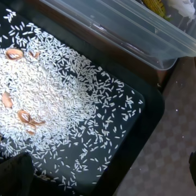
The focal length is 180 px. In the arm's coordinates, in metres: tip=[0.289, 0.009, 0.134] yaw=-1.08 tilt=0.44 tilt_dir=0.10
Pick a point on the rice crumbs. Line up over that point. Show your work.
Rice crumbs: at (38, 103)
Going straight down, the gripper lands at: (90, 118)
Gap right in the picture ≈ -0.065 m
Gap up in the picture ≈ 0.019 m
Picture right, in the arm's axes = (cos(yaw), sin(yaw)) = (cos(-1.08), sin(-1.08)) = (0.471, -0.882)
Picture up, in the arm's axes = (-sin(yaw), cos(yaw)) = (0.882, 0.471)
Move = gap right × picture right + gap up × picture up = -0.065 × (0.471, -0.882) + 0.019 × (0.882, 0.471) = (-0.014, 0.066) m
Target = tip + move = (0.289, 0.009) + (-0.014, 0.066) = (0.275, 0.075) m
Distance to move = √((-0.014)² + 0.066²) = 0.067 m
Lined up before moving (within 0.02 m)? 0.067 ≥ 0.02, so no
